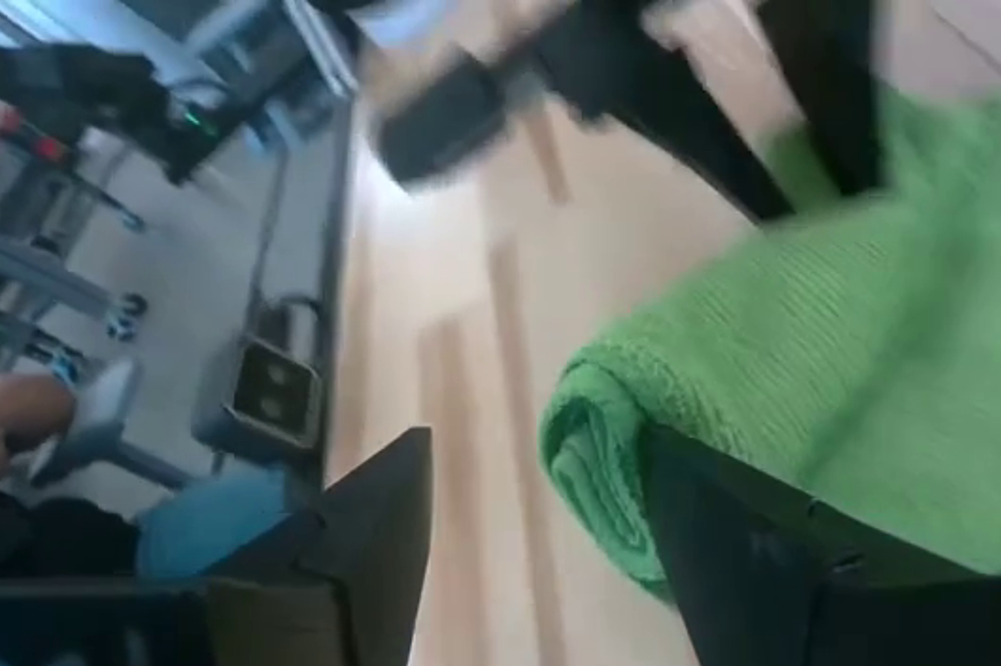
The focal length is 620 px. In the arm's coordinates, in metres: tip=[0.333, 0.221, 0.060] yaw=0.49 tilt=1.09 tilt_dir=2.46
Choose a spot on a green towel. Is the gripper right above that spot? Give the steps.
Green towel: pixel (939, 383)
Where the gripper would land: (702, 551)
Error right in the image ≈ 0.065 m
Error up in the image ≈ 0.029 m
Image right, in the arm's axes = (cos(yaw), sin(yaw)) = (cos(0.49), sin(0.49)) = (0.882, 0.471)
Image up, in the arm's axes = (-sin(yaw), cos(yaw)) = (-0.471, 0.882)
Move = error right × image right + error up × image up = 0.065 × (0.882, 0.471) + 0.029 × (-0.471, 0.882) = (0.044, 0.056) m
Target = tip + move = (0.333, 0.221) + (0.044, 0.056) = (0.377, 0.277) m
Length of the move = √(0.044² + 0.056²) = 0.071 m
Lined up (within 0.02 m)? 0.071 ≥ 0.02, so no
